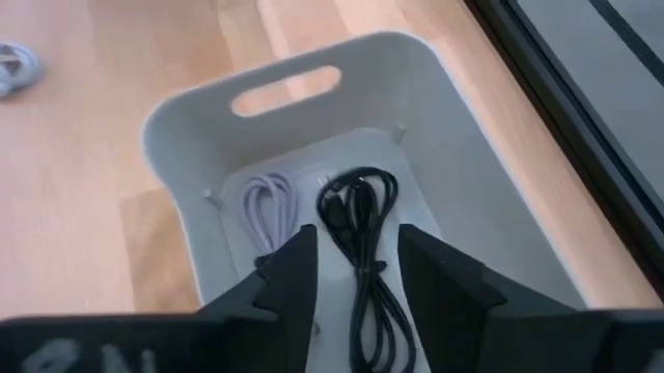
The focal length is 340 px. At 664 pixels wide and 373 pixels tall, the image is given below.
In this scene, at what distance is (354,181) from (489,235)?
8.0 cm

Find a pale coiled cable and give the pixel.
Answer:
(264,202)

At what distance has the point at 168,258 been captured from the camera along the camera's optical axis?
0.201m

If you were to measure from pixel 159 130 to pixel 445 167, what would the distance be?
139mm

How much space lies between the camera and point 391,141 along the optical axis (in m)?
0.222

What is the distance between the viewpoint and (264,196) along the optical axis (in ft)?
0.666

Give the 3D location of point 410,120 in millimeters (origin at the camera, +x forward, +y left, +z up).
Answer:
(196, -46, 38)

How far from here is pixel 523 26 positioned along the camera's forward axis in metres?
0.239

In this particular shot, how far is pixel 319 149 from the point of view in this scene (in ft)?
0.724

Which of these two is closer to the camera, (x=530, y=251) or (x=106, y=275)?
(x=530, y=251)

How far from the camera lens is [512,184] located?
0.133 metres

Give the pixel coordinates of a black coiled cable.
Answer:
(357, 211)

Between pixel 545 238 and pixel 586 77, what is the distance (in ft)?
0.584

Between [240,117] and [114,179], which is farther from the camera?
[114,179]

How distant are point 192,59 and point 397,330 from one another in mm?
231

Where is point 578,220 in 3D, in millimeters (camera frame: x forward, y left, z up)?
(207, -153, -21)

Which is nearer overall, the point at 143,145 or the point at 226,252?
the point at 143,145

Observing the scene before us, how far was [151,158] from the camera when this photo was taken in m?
0.142

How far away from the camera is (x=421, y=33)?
25.5cm
